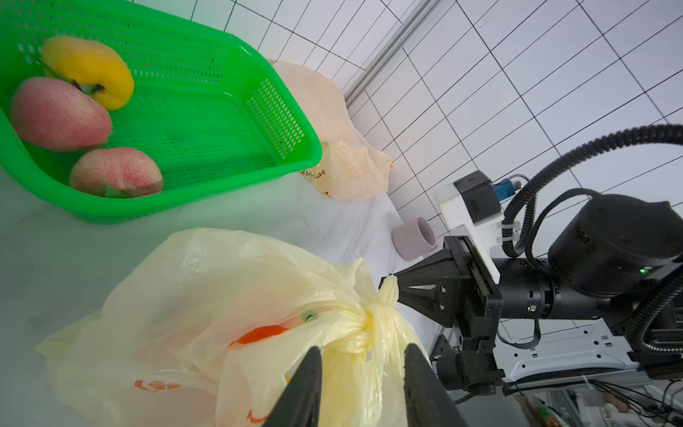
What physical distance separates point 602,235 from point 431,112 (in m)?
0.646

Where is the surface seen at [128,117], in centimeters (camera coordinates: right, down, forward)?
(-29.8, -12.6, 36.2)

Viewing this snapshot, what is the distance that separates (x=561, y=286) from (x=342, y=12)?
25.82 inches

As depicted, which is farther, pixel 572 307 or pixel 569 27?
pixel 569 27

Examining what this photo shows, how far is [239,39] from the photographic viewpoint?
467 millimetres

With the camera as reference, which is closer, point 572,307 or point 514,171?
point 572,307

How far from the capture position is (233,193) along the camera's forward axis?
42.4cm

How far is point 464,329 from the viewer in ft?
0.747

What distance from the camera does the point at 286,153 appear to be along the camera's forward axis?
1.695ft

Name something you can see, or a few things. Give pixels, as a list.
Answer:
- knot [355, 325]

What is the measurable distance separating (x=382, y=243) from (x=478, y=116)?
0.424 metres

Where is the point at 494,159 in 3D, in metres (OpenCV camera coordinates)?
(0.426, -0.139, 0.656)

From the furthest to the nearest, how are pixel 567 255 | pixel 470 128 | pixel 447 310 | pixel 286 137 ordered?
pixel 470 128
pixel 286 137
pixel 447 310
pixel 567 255

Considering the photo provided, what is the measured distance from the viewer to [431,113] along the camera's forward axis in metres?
0.733

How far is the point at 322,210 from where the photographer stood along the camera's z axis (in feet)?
1.814

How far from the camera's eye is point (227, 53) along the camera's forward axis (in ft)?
1.521

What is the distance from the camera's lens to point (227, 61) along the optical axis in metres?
0.474

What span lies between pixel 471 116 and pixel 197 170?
679 mm
